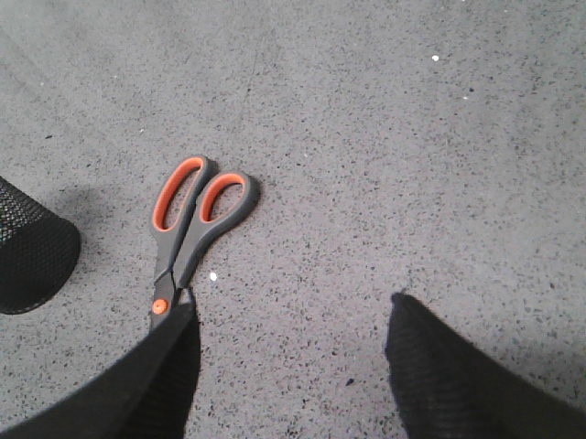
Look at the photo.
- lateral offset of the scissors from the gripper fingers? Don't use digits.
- Left eight centimetres.
